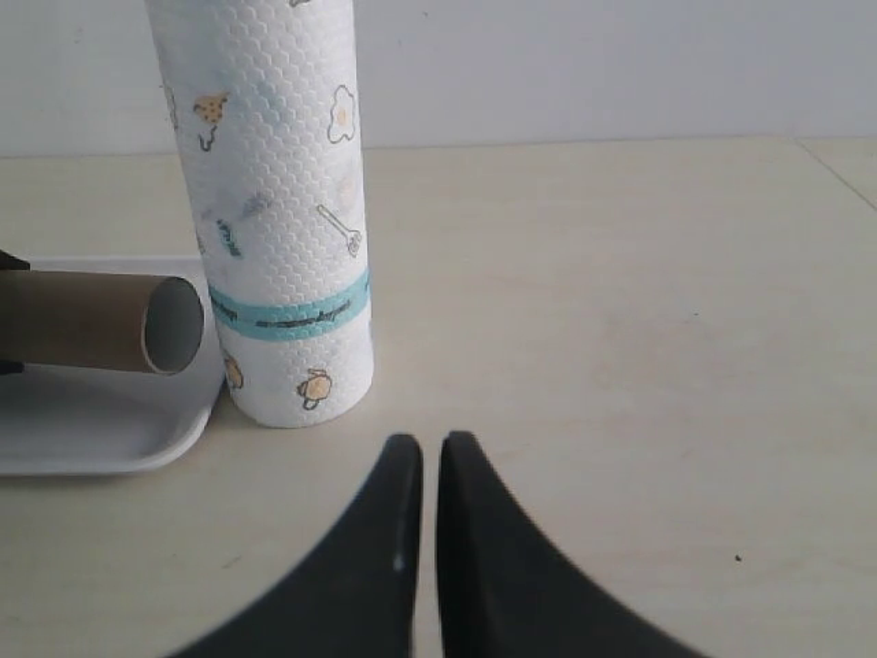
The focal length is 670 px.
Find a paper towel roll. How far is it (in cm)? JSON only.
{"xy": [256, 71], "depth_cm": 26.3}
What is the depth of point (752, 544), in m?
0.306
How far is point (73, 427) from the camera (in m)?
0.373
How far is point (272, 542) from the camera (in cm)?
31.1
